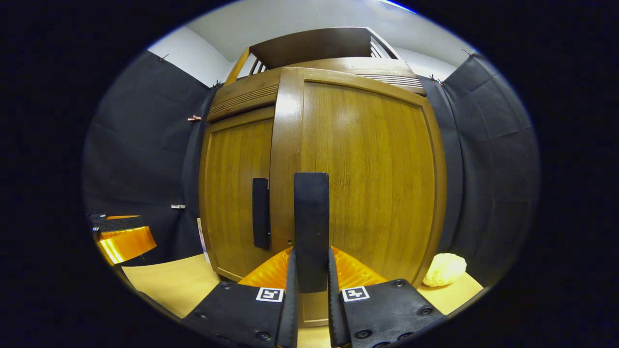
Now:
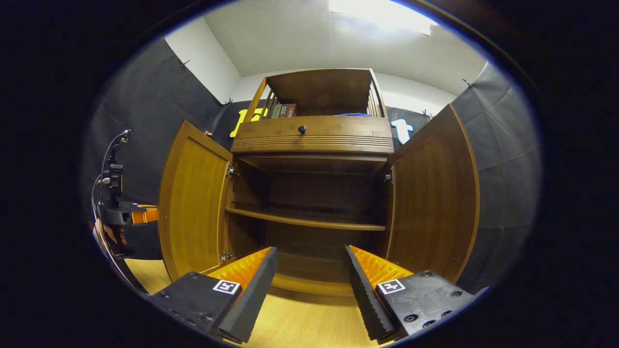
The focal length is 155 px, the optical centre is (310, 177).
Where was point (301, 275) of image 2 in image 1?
hidden
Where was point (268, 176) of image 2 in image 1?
hidden
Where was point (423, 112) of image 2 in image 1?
[431, 76]
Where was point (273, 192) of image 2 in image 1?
hidden
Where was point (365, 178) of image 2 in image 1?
hidden
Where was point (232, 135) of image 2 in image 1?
hidden
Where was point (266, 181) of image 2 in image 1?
hidden
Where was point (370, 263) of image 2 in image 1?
on the gripper
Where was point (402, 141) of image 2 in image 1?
hidden
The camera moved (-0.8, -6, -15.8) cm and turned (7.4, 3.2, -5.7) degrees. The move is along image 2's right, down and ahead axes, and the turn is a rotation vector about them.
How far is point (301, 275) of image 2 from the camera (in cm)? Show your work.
Match in image 1: hidden, so can't triangulate
Estimated depth ≈ 53.5 cm
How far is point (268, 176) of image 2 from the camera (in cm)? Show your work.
Match in image 1: hidden, so can't triangulate
Estimated depth ≈ 79.0 cm
